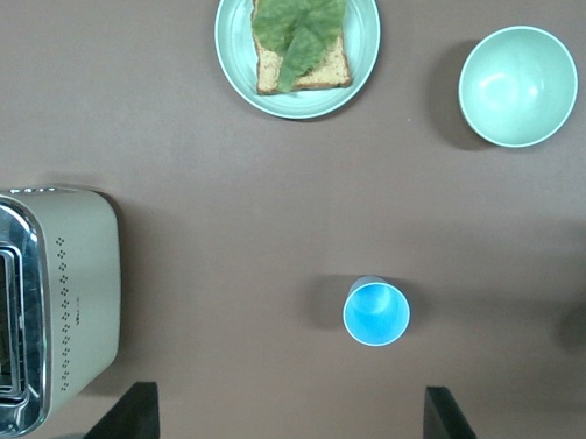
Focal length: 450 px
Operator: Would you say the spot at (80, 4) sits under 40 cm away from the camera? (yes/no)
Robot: no
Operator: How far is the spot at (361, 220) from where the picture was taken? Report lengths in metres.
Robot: 0.590
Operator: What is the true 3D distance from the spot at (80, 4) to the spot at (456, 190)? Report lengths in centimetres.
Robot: 53.1
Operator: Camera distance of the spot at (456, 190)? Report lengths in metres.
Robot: 0.576
